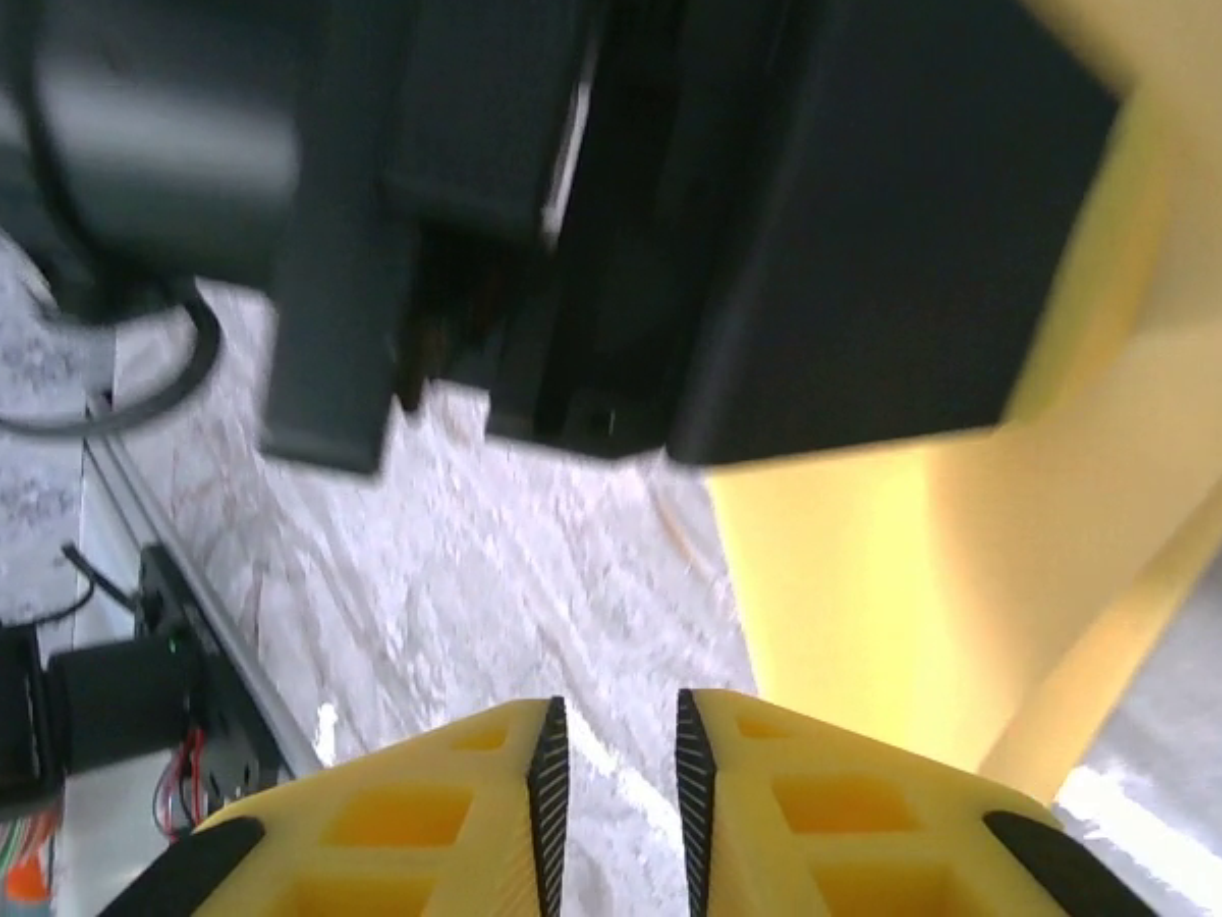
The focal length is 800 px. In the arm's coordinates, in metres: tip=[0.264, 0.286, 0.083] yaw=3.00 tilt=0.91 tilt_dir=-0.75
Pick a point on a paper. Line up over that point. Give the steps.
Paper: pixel (915, 569)
Going straight down, the gripper lands at: (905, 628)
Gap right in the picture ~ 0.003 m
Gap up in the picture ~ 0.010 m
Picture right, in the arm's axes = (cos(yaw), sin(yaw)) = (cos(3.00), sin(3.00)) = (-0.990, 0.141)
Picture up, in the arm's axes = (-sin(yaw), cos(yaw)) = (-0.141, -0.990)
Move = gap right * picture right + gap up * picture up = 0.003 * (-0.990, 0.141) + 0.010 * (-0.141, -0.990) = (-0.004, -0.009) m
Target = tip + move = (0.264, 0.286) + (-0.004, -0.009) = (0.260, 0.277) m
Distance to move = sqrt((-0.004)**2 + (-0.009)**2) = 0.010 m
Lined up before moving (within 0.02 m)? 0.010 < 0.02, so yes
